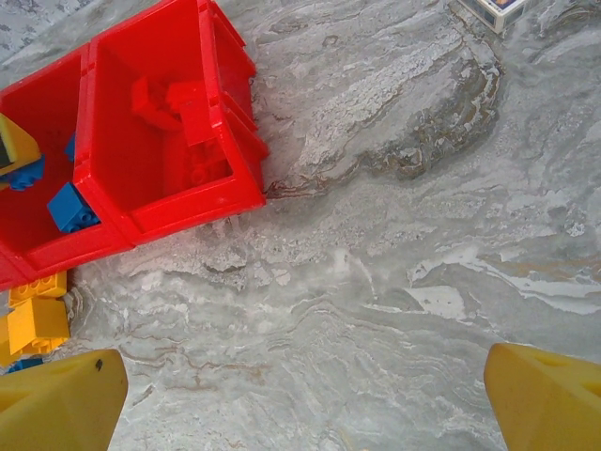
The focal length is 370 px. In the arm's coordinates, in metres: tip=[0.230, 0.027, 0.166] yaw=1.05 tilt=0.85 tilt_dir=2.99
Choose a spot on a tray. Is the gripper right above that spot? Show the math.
Tray: at (188, 210)
Spot straight below the gripper: (398, 356)
Offset right in the picture ≈ -0.135 m
Offset up in the picture ≈ 0.103 m
Picture right, in the arm's axes = (cos(yaw), sin(yaw)) = (cos(1.05), sin(1.05)) = (0.498, 0.867)
Picture up, in the arm's axes = (-sin(yaw), cos(yaw)) = (-0.867, 0.498)
Move = offset right * picture right + offset up * picture up = -0.135 * (0.498, 0.867) + 0.103 * (-0.867, 0.498) = (-0.157, -0.066) m
Goal = tip + move = (0.230, 0.027) + (-0.157, -0.066) = (0.073, -0.039) m
Distance to move = sqrt((-0.157)^2 + (-0.066)^2) = 0.170 m
Lined up (within 0.02 m)? 0.170 >= 0.02, so no
